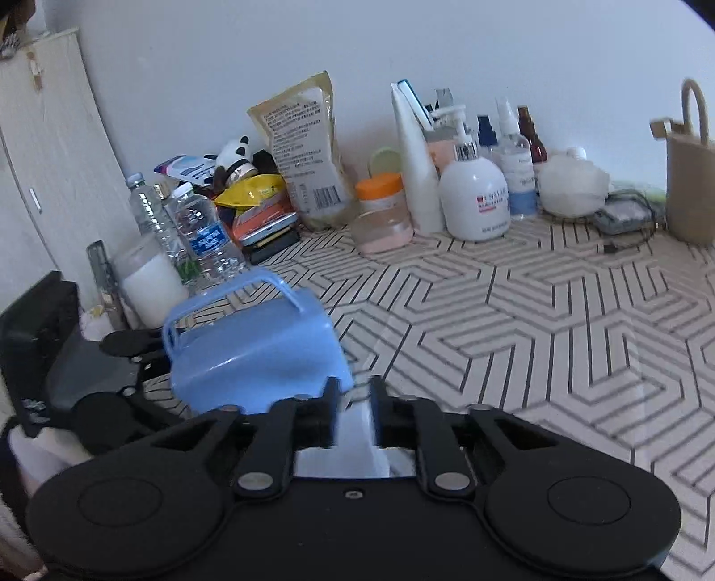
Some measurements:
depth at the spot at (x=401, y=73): 39.4 cm
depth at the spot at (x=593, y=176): 24.9 cm
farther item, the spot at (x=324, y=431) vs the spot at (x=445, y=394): the spot at (x=445, y=394)
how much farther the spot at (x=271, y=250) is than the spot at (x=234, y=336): 27.7 cm
